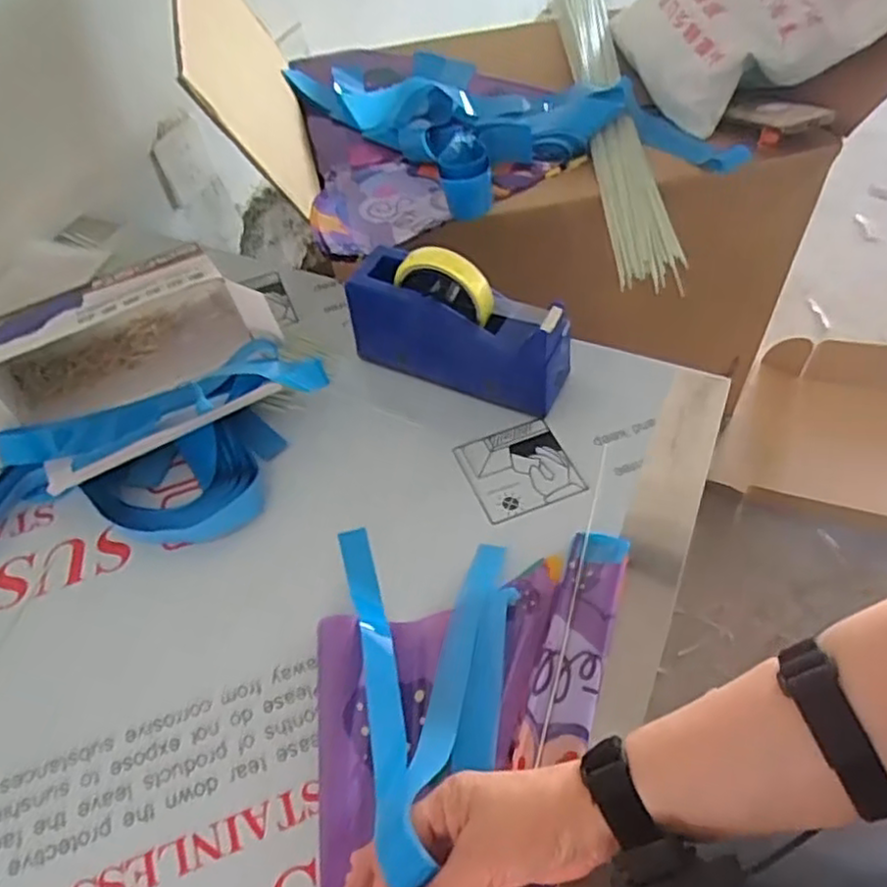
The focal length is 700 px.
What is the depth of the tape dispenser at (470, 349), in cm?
63.9
